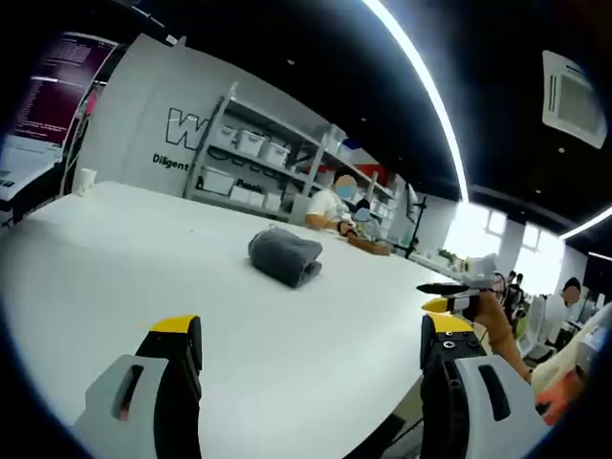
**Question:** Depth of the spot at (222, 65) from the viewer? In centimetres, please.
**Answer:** The image puts the spot at (222, 65) at a depth of 196.5 centimetres.

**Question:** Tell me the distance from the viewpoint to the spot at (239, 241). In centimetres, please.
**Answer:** Seen from the camera, the spot at (239, 241) lies at a depth of 62.0 centimetres.

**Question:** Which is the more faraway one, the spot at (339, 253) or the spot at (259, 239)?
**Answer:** Between the spot at (339, 253) and the spot at (259, 239), the object deeper in the scene is the spot at (339, 253).

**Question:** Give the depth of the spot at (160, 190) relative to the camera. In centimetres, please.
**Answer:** The camera sees the spot at (160, 190) at a depth of 205.8 centimetres.

